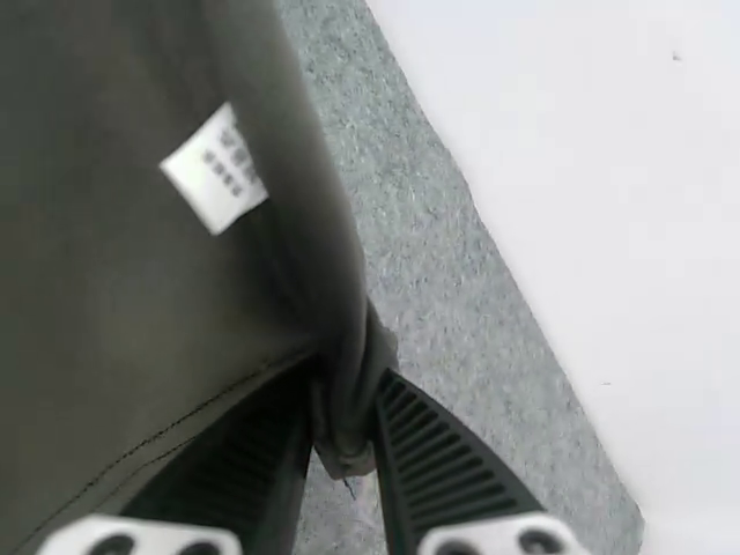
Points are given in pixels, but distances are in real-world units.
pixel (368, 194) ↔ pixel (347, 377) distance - 0.161 meters.
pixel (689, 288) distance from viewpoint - 0.300 meters.
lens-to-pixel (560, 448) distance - 0.397 meters.
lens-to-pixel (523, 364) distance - 0.369 meters.
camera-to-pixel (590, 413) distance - 0.421 meters.
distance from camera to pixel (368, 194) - 0.271 meters.
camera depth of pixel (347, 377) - 0.125 meters.
